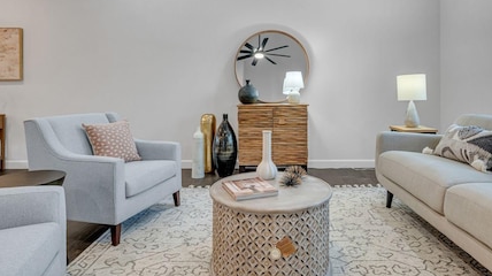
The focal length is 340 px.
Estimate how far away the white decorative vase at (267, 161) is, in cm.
201.6
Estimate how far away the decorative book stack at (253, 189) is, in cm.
178.4
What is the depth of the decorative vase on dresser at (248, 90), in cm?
402.3
